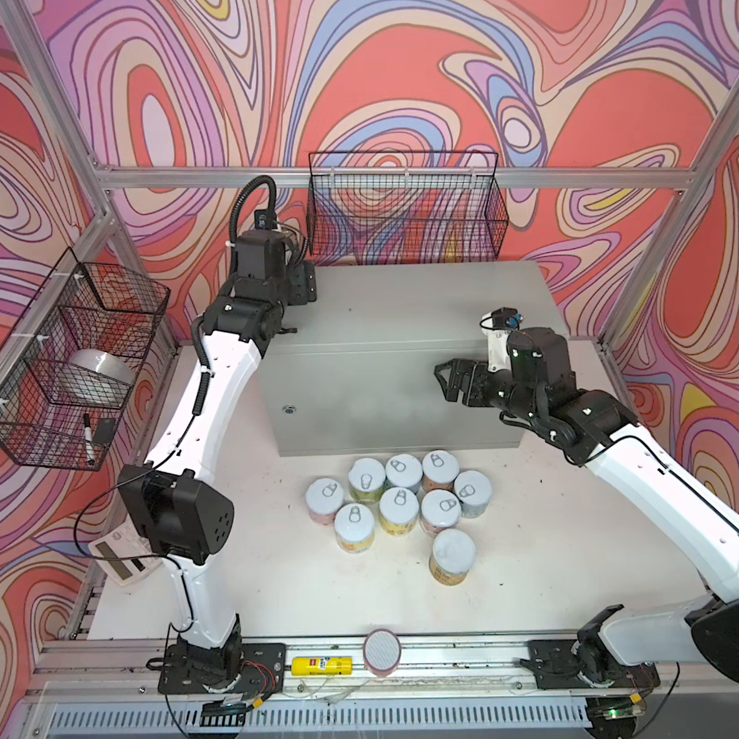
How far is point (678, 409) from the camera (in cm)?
100.2
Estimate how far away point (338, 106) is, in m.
0.85
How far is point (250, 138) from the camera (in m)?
0.88
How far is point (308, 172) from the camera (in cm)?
88.7
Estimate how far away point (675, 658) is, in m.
0.54
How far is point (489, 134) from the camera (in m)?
0.89
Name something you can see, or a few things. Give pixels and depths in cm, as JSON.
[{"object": "yellow can pull tab", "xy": [354, 525], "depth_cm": 85.4}, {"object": "teal can pull tab", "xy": [403, 469], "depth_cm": 92.5}, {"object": "pink can", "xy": [323, 496], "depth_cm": 89.1}, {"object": "orange pink can pull tab", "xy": [437, 466], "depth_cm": 93.0}, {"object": "yellow can", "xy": [399, 506], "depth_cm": 87.4}, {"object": "teal can", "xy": [474, 489], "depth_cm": 90.0}]
